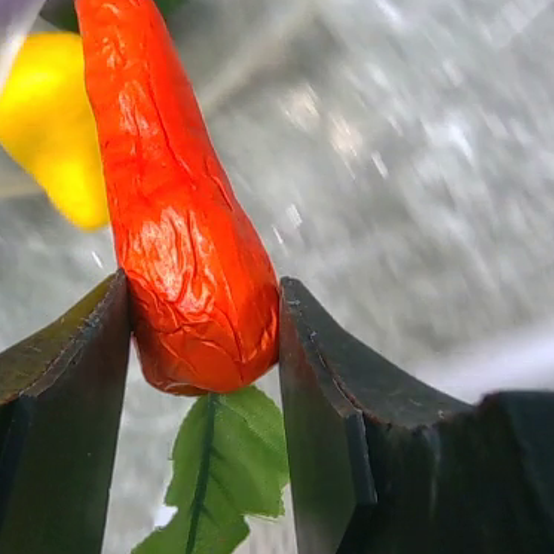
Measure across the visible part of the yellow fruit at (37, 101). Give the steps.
Physical span ≈ 7.4 cm
Opposite edges: (27, 39), (55, 205)
Span in pixels = sqrt((55 - 27)^2 + (205 - 39)^2) = 168 px
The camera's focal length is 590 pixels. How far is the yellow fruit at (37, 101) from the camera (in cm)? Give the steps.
Distance = focal length * physical span / span in pixels = 590 * 7.4 / 168 = 26.0 cm
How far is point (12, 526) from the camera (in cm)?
6.6
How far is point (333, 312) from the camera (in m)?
0.29
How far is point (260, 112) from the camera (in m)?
0.29
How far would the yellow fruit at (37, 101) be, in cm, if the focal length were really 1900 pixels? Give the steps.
Distance = focal length * physical span / span in pixels = 1900 * 7.4 / 168 = 83.7 cm
